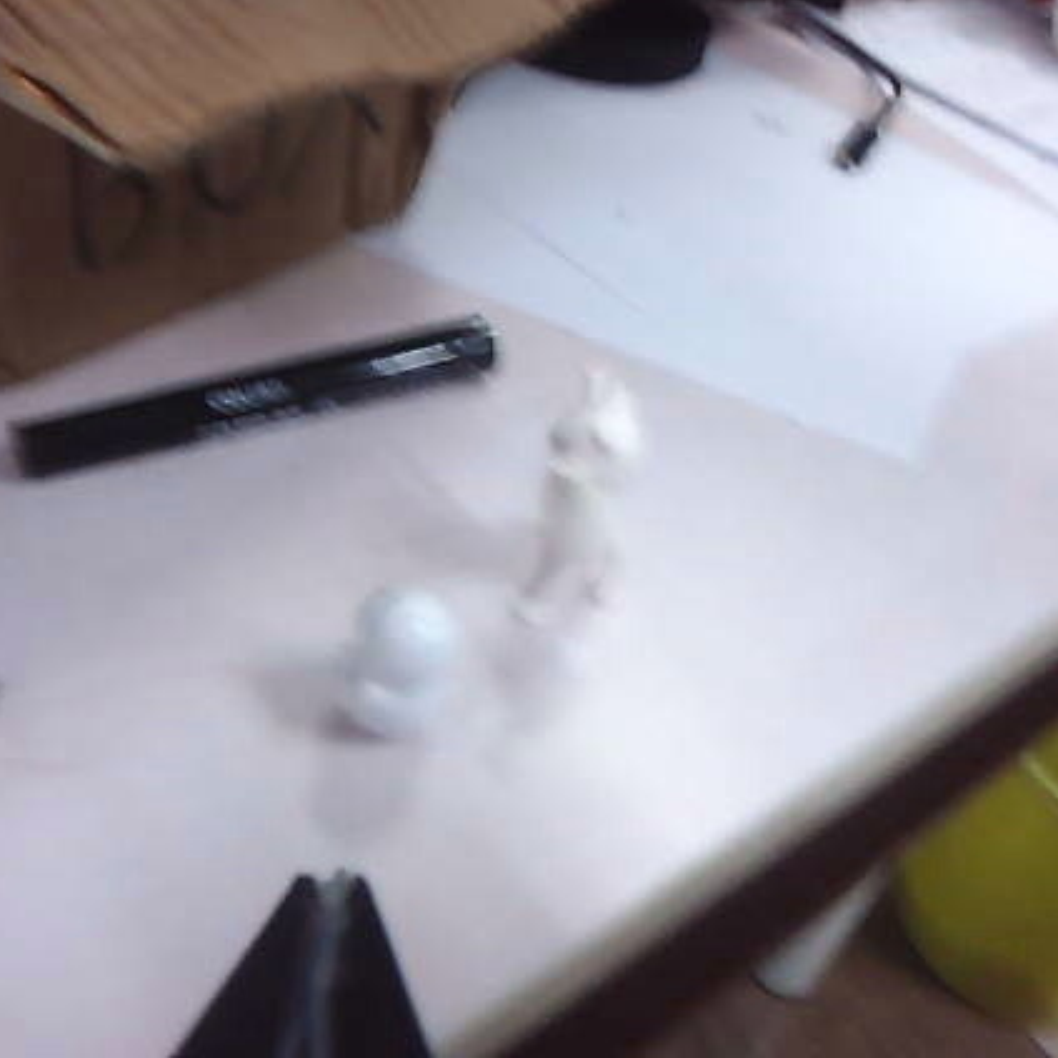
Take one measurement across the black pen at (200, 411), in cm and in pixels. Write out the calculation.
Real size: about 14.0 cm
Endpoints: (13, 454), (498, 343)
Size in pixels = sqrt((498 - 13)^2 + (454 - 343)^2) = 498 px
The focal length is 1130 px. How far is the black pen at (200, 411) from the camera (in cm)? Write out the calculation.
Distance = focal length * real size / size in pixels = 1130 * 14.0 / 498 = 31.8 cm
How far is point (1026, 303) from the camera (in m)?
0.415
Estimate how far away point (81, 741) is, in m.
0.237
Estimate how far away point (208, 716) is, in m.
0.244
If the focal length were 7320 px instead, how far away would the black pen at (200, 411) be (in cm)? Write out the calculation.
Distance = focal length * real size / size in pixels = 7320 * 14.0 / 498 = 205.8 cm
